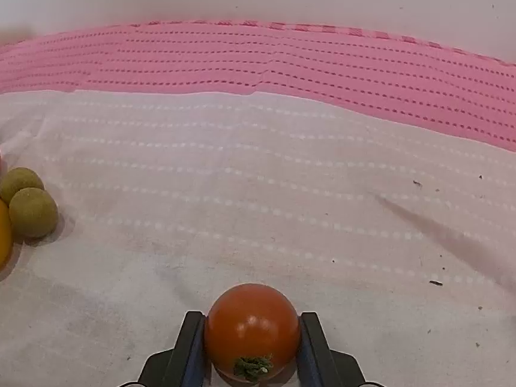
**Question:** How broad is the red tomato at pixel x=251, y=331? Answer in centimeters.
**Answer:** The red tomato at pixel x=251, y=331 is roughly 2.9 cm across.

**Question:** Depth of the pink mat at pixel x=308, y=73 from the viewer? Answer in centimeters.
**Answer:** The pink mat at pixel x=308, y=73 sits 25.4 cm from the camera.

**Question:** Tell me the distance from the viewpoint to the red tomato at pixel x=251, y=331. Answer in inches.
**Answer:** The range from the camera to the red tomato at pixel x=251, y=331 is 4.0 in.

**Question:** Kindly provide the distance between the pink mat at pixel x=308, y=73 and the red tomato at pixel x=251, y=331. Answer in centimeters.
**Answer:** From the pink mat at pixel x=308, y=73 to the red tomato at pixel x=251, y=331 it is 21.2 cm.

